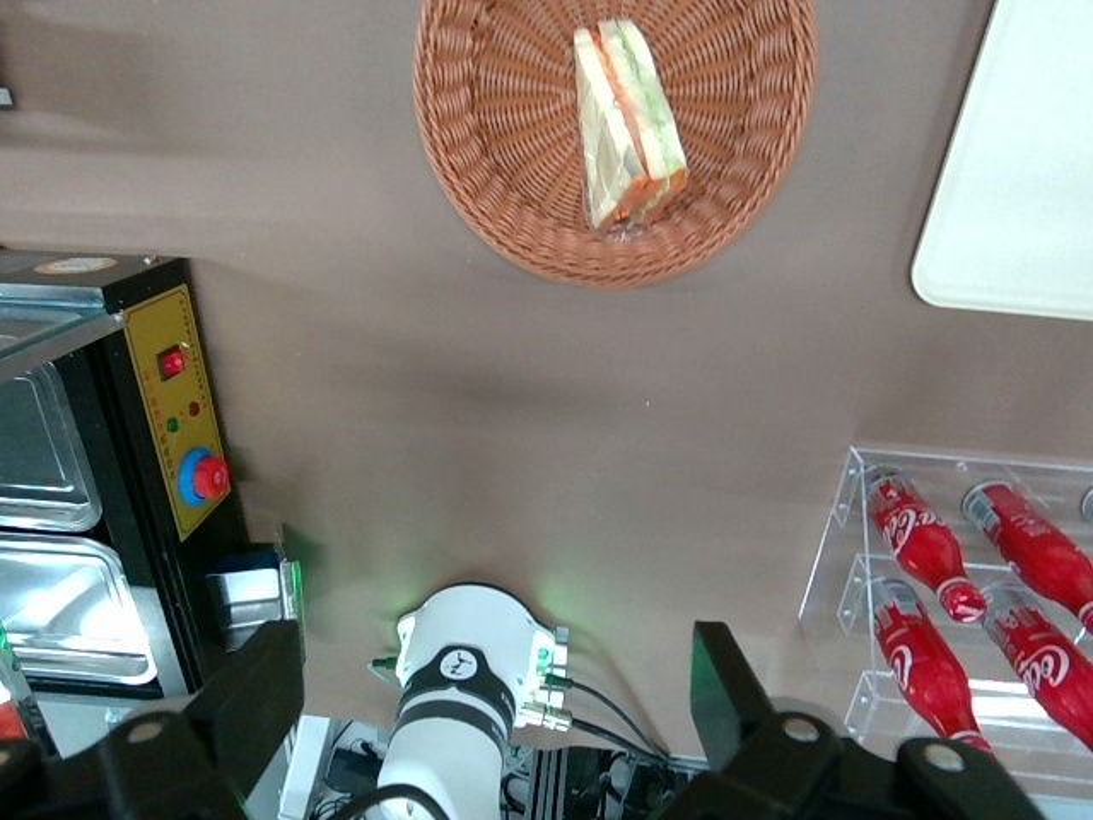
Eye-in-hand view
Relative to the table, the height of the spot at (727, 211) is forty-one millimetres.
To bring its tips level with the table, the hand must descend four hundred seventy-six millimetres.
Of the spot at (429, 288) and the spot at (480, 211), the spot at (429, 288) is lower.
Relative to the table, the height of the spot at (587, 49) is fifty millimetres.
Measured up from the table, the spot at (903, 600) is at one hundred nine millimetres.
